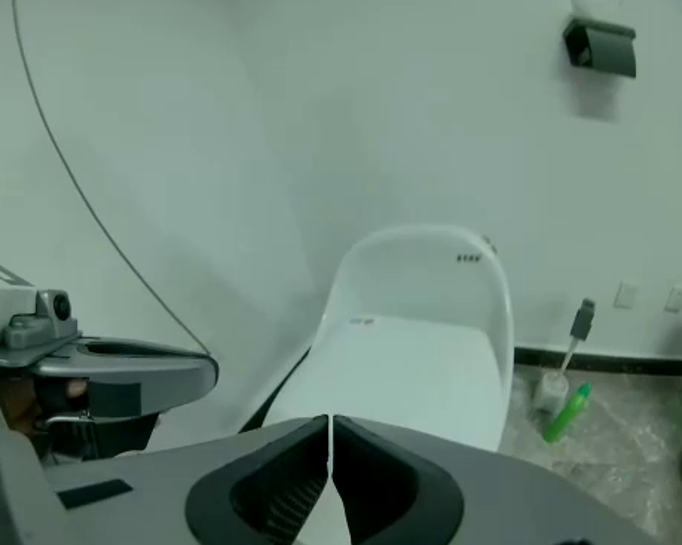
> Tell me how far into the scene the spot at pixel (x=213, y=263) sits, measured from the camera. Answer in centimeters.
64.3
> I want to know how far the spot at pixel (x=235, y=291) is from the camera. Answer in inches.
27.7
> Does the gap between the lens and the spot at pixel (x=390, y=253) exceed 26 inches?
no
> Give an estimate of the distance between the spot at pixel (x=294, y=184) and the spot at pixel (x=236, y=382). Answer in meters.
0.801
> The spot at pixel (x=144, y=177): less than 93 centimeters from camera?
yes
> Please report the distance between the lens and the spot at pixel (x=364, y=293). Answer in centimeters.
52.7
